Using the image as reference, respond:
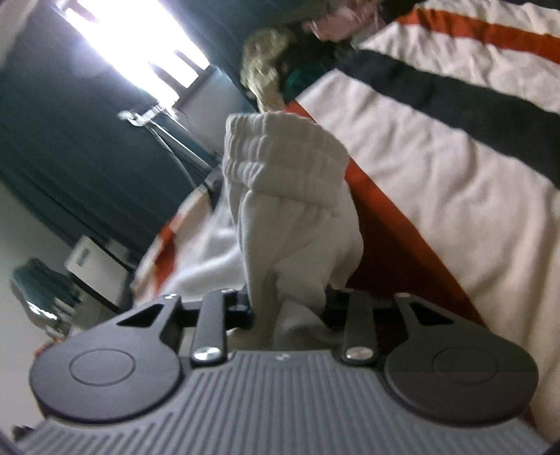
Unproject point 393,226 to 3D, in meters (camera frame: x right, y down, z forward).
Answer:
(0.099, 0.007, 0.225)

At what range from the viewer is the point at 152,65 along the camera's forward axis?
4.536 feet

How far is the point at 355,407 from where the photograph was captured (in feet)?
0.131

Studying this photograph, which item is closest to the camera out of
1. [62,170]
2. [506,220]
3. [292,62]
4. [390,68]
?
[506,220]

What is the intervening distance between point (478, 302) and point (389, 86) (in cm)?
36.9

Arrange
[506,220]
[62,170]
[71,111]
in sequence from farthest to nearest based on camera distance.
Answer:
[62,170]
[71,111]
[506,220]

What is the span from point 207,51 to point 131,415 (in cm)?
163.6

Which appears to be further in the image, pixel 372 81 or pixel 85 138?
pixel 85 138

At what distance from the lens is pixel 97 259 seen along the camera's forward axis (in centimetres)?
122.9

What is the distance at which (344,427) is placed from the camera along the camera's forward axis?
3.5cm

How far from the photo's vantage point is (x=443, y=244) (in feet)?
0.580

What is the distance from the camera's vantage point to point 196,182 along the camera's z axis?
5.148ft

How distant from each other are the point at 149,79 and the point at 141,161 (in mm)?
580

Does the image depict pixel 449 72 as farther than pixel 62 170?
No

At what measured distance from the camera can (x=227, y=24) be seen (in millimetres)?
1196

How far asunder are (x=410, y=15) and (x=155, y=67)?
162.1 centimetres

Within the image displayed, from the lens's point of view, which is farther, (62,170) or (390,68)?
(62,170)

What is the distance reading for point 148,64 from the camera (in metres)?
1.366

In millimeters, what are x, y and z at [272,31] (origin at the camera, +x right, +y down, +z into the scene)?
(-69, -1009, 1149)

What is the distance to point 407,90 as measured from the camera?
33.6 centimetres

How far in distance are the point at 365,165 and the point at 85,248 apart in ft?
5.070

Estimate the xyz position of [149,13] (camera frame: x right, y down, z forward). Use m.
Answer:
(-0.864, -1.309, 1.104)

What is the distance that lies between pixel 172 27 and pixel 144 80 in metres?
0.409
